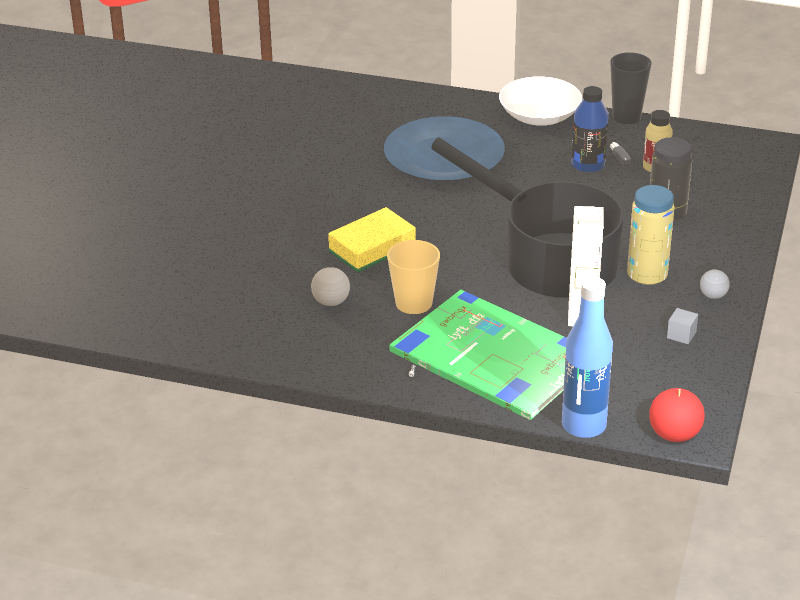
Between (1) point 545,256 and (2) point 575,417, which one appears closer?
(2) point 575,417

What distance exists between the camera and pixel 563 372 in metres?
2.417

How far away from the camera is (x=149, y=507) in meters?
3.429

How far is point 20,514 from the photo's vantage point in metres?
3.417

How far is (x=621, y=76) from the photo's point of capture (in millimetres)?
2907

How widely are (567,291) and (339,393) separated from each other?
0.393 metres

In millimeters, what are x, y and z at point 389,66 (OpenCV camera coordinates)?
(-29, -644, 4830)

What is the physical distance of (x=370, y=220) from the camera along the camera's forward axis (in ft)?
8.792

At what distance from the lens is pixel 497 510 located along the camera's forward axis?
11.193 feet

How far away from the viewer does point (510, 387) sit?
7.847 feet

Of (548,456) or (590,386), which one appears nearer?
(590,386)

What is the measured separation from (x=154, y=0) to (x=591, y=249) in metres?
3.015

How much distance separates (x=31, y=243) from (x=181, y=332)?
1.120 ft

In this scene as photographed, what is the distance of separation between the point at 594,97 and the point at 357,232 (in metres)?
0.450

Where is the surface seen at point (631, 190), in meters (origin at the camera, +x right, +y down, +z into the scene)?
(0.370, -0.175, 2.803)

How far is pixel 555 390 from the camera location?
2386 millimetres

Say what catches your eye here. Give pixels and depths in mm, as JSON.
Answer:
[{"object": "jar", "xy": [673, 171], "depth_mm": 2667}, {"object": "ball", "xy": [714, 284], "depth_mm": 2540}]
